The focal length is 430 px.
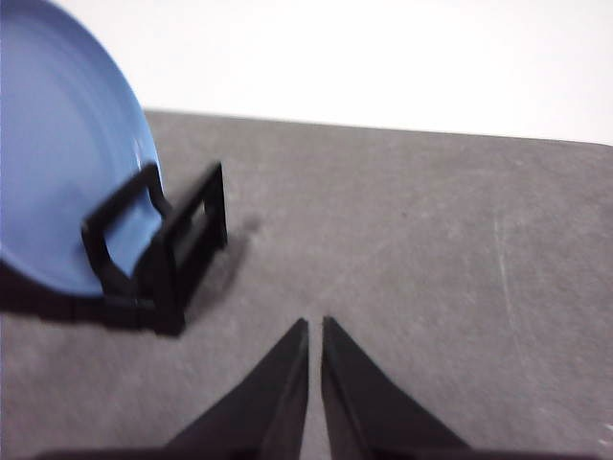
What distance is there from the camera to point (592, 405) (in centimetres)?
26.2

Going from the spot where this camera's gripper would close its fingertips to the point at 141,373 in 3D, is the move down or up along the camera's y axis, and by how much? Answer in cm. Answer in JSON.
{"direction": "down", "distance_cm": 5.9}

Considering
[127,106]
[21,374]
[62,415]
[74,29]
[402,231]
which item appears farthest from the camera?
[402,231]

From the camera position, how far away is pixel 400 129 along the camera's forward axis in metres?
0.705

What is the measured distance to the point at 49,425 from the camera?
23.1 centimetres

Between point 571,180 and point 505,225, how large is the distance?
18.7 centimetres

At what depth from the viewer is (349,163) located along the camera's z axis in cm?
57.4

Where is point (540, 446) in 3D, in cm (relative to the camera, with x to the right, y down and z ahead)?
(12.4, 11.9, 23.8)

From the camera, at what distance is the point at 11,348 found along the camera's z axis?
27.6 centimetres

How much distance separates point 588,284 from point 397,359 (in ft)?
0.662

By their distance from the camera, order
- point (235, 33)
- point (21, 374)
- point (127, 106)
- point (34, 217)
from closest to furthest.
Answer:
point (21, 374)
point (34, 217)
point (127, 106)
point (235, 33)

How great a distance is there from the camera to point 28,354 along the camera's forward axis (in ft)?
0.894

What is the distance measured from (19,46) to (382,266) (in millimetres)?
310

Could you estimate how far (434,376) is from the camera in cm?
27.6

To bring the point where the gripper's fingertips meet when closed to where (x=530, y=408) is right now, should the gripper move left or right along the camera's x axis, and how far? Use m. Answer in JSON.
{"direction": "right", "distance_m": 0.128}

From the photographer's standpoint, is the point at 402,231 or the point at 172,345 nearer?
the point at 172,345

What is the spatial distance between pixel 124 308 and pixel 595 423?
0.300 m

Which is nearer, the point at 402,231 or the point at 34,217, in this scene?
the point at 34,217

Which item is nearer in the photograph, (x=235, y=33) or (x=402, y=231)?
(x=402, y=231)

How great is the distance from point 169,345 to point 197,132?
1.388 feet

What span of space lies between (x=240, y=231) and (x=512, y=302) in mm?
244

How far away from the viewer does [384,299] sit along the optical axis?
0.338 metres

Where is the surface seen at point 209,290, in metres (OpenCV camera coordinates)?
(-0.081, 0.048, 0.335)

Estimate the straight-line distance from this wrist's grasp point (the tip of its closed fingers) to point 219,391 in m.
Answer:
0.160

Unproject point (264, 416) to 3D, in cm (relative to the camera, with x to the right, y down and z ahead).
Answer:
(-0.9, 3.2, 7.5)

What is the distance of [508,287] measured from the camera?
359mm

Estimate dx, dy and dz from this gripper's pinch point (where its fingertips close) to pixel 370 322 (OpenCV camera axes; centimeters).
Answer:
(4.0, 3.9, 19.1)
